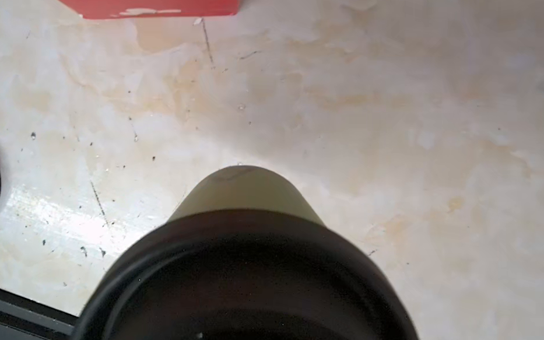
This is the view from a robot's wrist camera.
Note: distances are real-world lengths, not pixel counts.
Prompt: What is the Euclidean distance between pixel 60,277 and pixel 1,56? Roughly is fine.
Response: 6 in

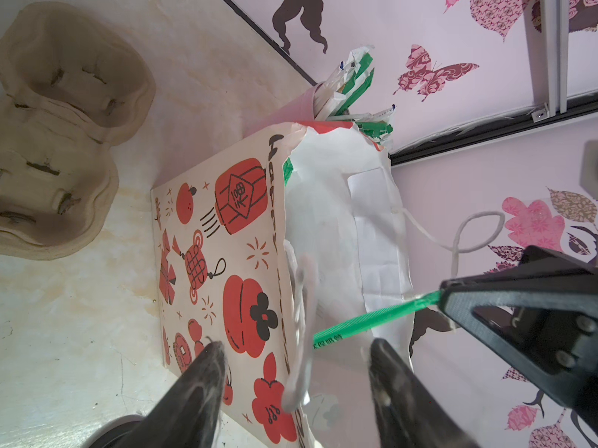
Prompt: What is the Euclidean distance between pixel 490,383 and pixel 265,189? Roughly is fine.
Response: 31 in

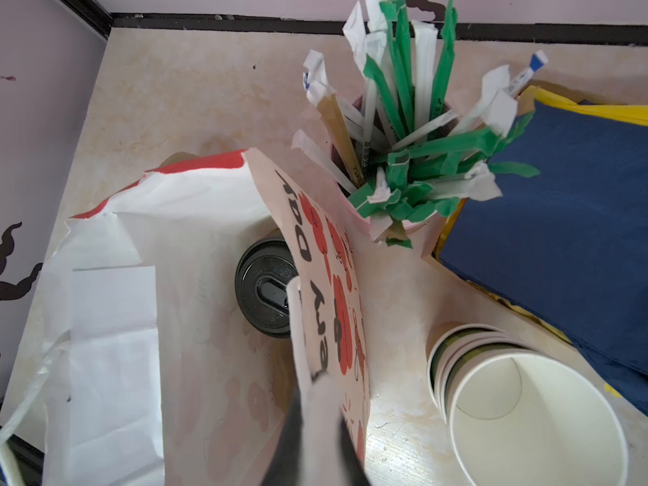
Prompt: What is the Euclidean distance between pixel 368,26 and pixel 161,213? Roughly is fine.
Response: 7 in

